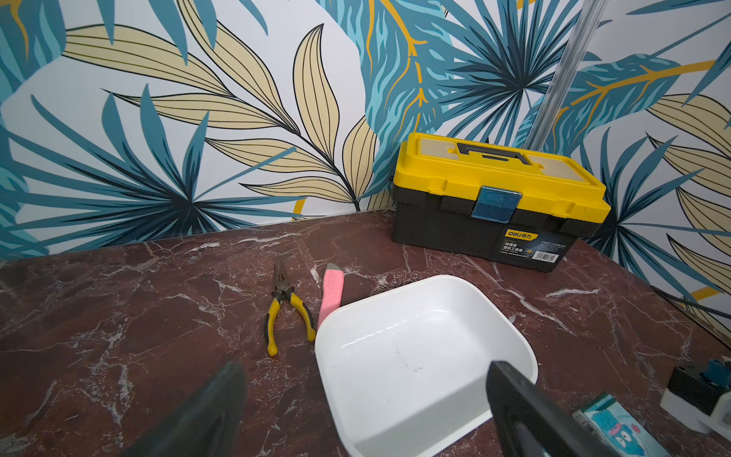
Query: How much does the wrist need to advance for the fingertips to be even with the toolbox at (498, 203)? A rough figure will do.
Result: 344 mm
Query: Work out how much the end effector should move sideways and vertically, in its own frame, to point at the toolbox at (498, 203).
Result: right 228 mm, down 75 mm
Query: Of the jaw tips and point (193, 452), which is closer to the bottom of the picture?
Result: point (193, 452)
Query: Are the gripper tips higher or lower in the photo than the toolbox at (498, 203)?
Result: lower
